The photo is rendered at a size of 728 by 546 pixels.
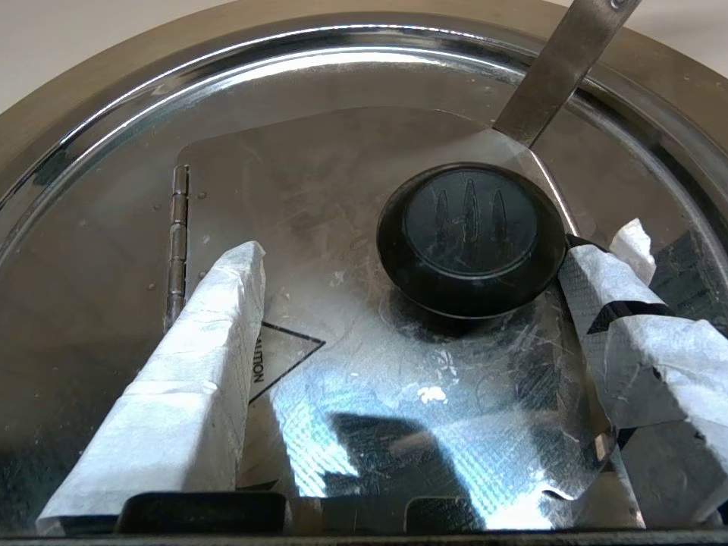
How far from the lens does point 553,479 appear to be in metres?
0.097

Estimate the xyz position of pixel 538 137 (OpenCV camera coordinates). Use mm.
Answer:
(56, -43, 154)

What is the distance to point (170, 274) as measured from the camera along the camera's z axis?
133 mm

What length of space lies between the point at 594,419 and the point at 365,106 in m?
0.121

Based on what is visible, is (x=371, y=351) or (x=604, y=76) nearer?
(x=371, y=351)

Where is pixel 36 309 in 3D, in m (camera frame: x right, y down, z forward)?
(-0.087, 0.010, 0.131)

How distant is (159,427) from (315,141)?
112 millimetres

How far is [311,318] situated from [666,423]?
0.077 meters

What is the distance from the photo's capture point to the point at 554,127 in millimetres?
157

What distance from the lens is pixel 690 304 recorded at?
0.124 m

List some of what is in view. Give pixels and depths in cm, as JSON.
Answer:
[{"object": "handle", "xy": [560, 68], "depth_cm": 13.6}, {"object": "little hinge", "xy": [177, 227], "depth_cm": 14.5}, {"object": "small black knob", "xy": [472, 240], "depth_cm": 11.0}]

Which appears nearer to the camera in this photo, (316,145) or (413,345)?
(413,345)

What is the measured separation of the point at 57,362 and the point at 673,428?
0.437 feet

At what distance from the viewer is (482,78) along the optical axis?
17.6 cm

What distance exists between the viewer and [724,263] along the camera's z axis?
0.128 metres

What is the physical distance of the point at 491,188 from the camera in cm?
11.5

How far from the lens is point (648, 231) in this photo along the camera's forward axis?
5.36 inches
